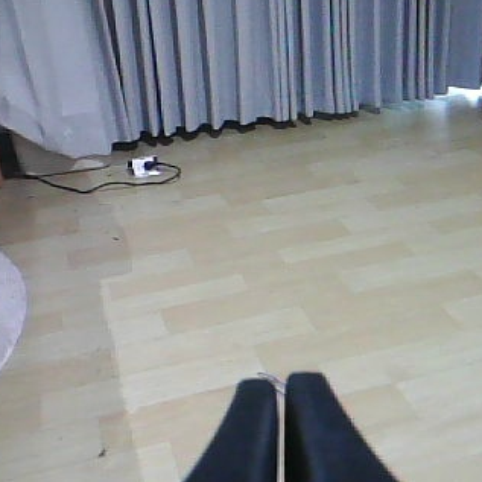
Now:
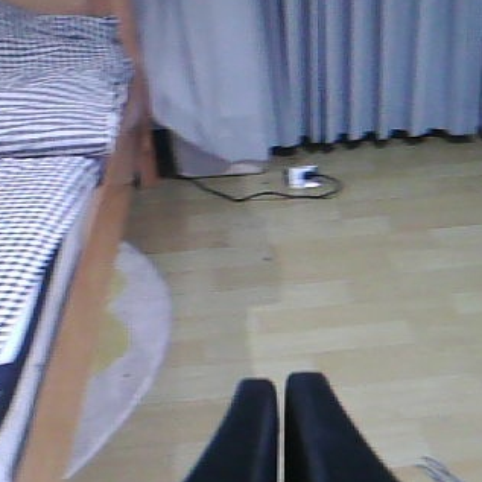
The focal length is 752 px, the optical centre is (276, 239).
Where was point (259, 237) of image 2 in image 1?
[107, 221]
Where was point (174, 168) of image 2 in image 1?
[18, 168]
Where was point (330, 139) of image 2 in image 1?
[168, 132]
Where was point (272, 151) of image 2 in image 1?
[115, 146]
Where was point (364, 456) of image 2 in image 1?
on the gripper
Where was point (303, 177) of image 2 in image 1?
[145, 166]
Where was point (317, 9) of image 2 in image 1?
[142, 13]
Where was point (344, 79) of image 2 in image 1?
[175, 76]
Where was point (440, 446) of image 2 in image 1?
[271, 363]
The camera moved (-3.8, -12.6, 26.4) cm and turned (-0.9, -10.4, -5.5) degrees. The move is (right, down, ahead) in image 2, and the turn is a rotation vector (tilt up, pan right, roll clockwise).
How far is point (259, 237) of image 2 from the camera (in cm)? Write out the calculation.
In image 1: (107, 221)
Lens distortion: small
With the camera's turn undone = (107, 221) rotated by (0.9, 10.4, 5.5) degrees = (249, 200)
Disparity in y = 200 - 237 = -37 px
Pixels from centre = 200 - 239 = -39 px
Depth = (focal length * move down - pixels from centre * move ahead) / disparity = (752 * (-12.6) - (-39) * 26.4) / (-37) = (-9475.2 - (-1029.6)) / (-37) = -8445.6 / (-37) = 228.3 cm
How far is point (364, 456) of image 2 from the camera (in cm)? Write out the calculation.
In image 1: it moves with the camera, so can't triangulate
Depth ~ 9.0 cm
